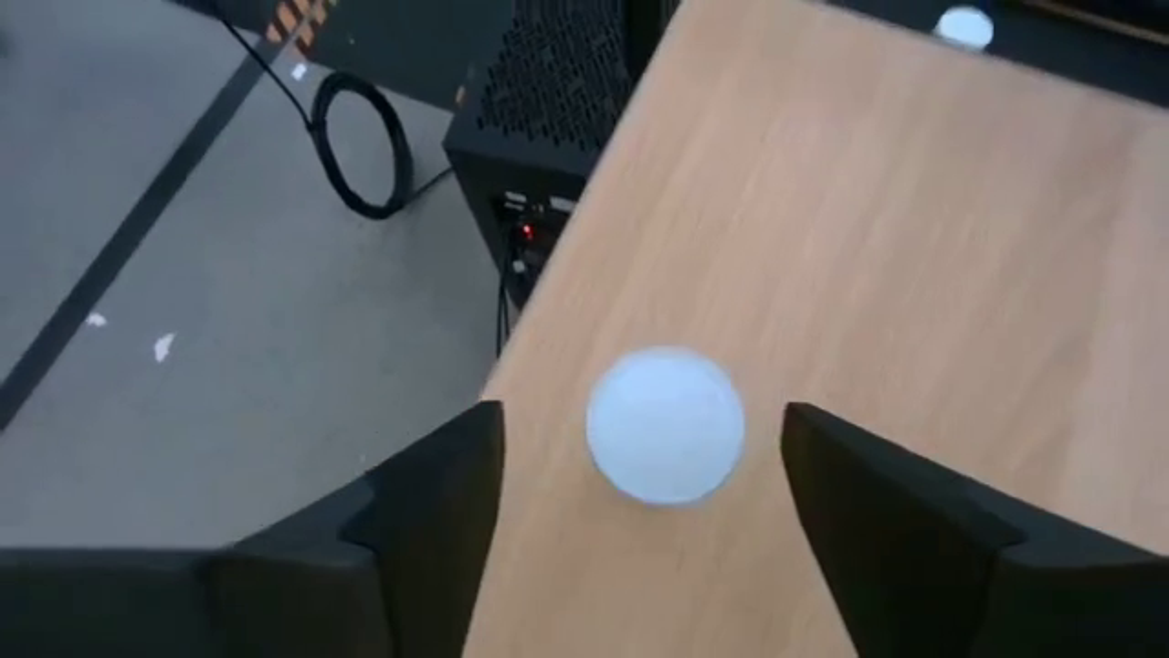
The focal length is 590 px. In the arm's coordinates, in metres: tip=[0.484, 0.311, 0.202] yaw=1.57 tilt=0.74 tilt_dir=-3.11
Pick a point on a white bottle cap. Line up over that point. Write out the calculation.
White bottle cap: pixel (665, 424)
Going straight down, the gripper lands at: (644, 437)
Offset right in the image ≈ 0.002 m
Offset up in the image ≈ -0.002 m
Image right, in the arm's axes = (cos(yaw), sin(yaw)) = (cos(1.57), sin(1.57)) = (0.001, 1.000)
Image up, in the arm's axes = (-sin(yaw), cos(yaw)) = (-1.000, 0.001)
Move = offset right × image right + offset up × image up = 0.002 × (0.001, 1.000) + (-0.002) × (-1.000, 0.001) = (0.002, 0.002) m
Goal = tip + move = (0.484, 0.311) + (0.002, 0.002) = (0.486, 0.313) m
Length of the move = √(0.002² + 0.002²) = 0.003 m
Lined up before the move (within 0.02 m)? 0.003 < 0.02, so yes
